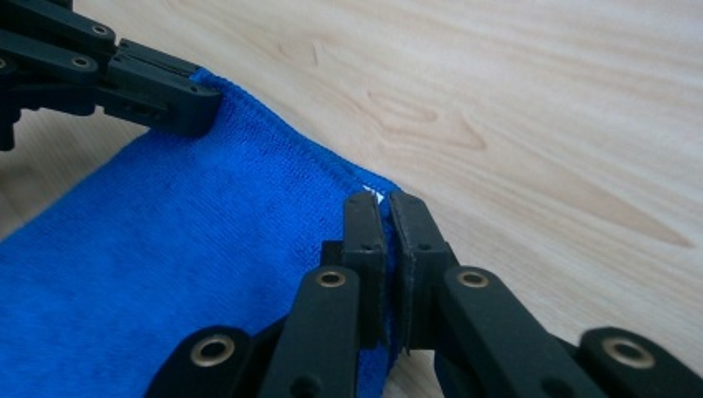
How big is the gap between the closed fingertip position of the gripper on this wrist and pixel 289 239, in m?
0.031

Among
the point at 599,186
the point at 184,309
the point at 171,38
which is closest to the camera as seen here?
the point at 184,309

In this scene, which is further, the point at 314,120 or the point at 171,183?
the point at 314,120

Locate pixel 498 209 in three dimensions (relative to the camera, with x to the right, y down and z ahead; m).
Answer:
(0.054, 0.004, 0.131)

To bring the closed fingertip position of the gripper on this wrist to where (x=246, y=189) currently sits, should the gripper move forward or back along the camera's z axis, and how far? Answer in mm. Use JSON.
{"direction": "forward", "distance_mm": 25}

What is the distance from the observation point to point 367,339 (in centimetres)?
7.7

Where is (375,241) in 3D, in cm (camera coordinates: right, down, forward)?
(0.5, 0.9, 7.8)

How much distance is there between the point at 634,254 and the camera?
11.5 cm

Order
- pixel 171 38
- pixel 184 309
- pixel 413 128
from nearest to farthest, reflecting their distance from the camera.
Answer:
pixel 184 309, pixel 413 128, pixel 171 38

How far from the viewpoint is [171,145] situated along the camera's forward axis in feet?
0.528

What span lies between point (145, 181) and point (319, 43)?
117 millimetres

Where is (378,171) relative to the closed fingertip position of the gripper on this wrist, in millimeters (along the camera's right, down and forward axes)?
(3, -18, 36)

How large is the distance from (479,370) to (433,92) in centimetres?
13.9

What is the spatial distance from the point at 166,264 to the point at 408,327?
0.089m

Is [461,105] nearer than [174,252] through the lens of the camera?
No

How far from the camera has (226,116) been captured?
0.151 m

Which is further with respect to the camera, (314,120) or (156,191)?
(314,120)

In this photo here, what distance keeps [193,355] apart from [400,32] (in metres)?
0.190

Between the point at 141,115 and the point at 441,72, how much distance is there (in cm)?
13.3

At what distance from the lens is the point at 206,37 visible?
0.734ft

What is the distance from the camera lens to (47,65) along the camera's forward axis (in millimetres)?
112

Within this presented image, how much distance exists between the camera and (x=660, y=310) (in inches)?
4.17

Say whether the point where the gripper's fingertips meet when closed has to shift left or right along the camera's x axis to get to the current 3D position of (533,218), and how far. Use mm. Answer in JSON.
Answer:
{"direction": "right", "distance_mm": 56}

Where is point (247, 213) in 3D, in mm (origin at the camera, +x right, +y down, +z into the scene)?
(-37, 5, 131)

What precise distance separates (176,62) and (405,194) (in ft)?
0.357

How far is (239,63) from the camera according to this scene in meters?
0.203

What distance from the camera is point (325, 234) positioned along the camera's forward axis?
116 mm
